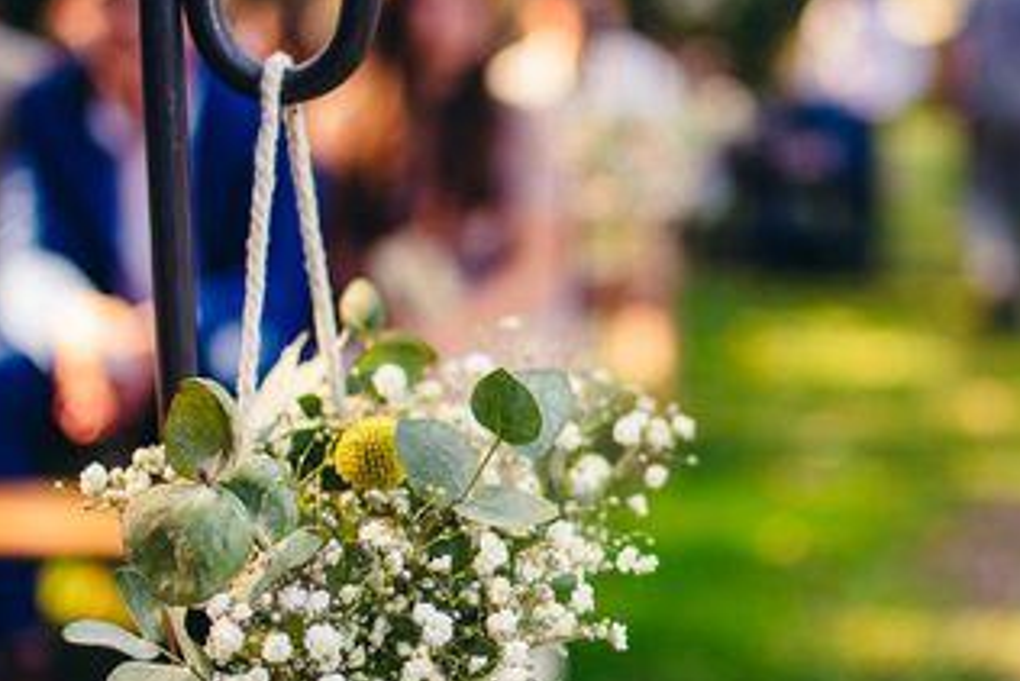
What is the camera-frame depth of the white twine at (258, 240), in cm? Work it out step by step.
Opposite edges: (285, 54), (244, 420)
True span parallel to the image plane ≈ 28.5 cm
Apparent span = √((285 - 244)² + (420 - 54)²) = 368 px
Focal length ≈ 1850 px
Depth = focal length × true span / apparent span = 1850 × 28.5 / 368 = 143.3 cm
